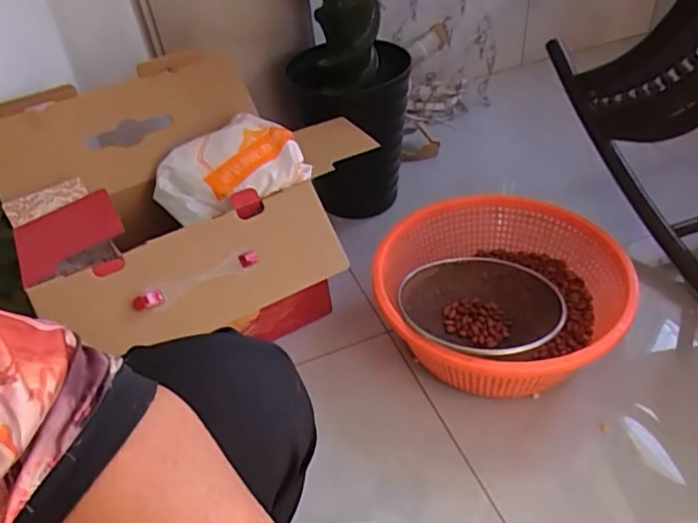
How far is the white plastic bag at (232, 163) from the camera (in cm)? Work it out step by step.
Opposite edges: (152, 197), (295, 140)
Real size: about 22.4 cm
Apparent size = sqrt((295 - 152)^2 + (197 - 140)^2) = 154 px
Focal length: about 560 px
Depth = focal length * real size / apparent size = 560 * 22.4 / 154 = 81.5 cm
